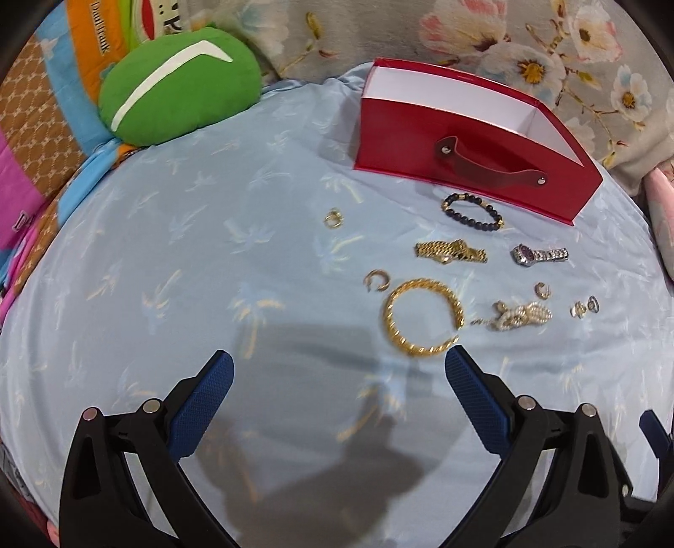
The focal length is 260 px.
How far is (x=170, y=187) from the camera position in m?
0.269

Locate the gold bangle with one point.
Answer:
[422,318]

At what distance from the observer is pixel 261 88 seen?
45.0 cm

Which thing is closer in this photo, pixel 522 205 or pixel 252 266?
pixel 252 266

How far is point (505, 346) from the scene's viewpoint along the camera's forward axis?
0.520 feet

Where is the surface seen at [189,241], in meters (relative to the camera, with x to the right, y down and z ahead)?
(-0.137, -0.030, 0.213)

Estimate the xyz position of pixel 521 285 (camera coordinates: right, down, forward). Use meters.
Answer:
(0.167, 0.011, 0.192)

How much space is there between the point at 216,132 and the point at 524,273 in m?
0.479

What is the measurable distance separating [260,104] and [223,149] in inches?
6.72

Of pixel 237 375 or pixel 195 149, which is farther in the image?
pixel 195 149

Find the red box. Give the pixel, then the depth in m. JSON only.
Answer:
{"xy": [472, 163], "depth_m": 0.207}

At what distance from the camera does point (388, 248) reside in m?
0.211

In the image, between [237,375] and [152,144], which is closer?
[237,375]

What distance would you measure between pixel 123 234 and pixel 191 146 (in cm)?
20.1

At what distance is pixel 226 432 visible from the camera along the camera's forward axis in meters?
0.125

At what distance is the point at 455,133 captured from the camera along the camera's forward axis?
0.218 metres

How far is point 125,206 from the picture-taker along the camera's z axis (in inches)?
9.84

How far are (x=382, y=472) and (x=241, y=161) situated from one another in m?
0.349

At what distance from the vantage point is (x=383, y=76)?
0.359 meters
